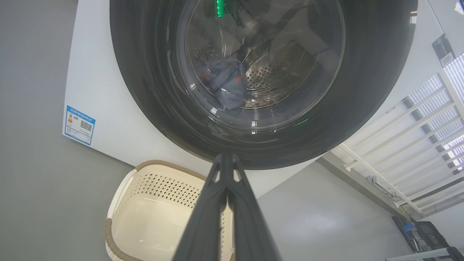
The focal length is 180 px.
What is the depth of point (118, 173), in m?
0.484
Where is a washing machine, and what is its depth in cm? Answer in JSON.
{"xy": [211, 100], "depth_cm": 40.9}
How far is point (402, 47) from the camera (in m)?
0.250
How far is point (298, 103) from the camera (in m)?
0.371
